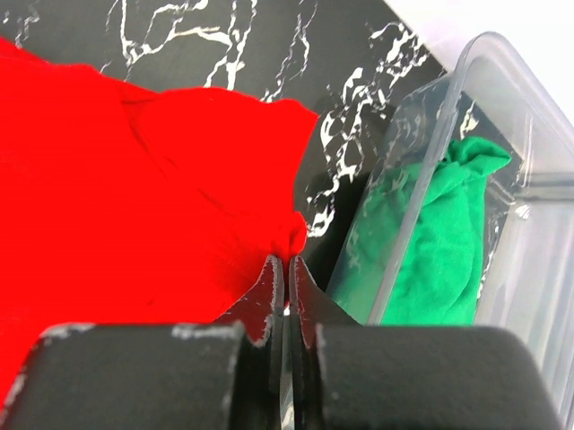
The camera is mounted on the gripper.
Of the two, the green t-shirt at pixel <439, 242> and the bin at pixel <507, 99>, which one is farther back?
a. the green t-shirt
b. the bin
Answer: b. the bin
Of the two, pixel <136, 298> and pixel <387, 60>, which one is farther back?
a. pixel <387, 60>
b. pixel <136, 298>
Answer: a. pixel <387, 60>
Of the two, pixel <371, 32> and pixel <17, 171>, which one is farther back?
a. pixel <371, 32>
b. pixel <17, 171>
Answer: a. pixel <371, 32>
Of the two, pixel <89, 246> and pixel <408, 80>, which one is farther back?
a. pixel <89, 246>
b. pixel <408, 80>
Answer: b. pixel <408, 80>
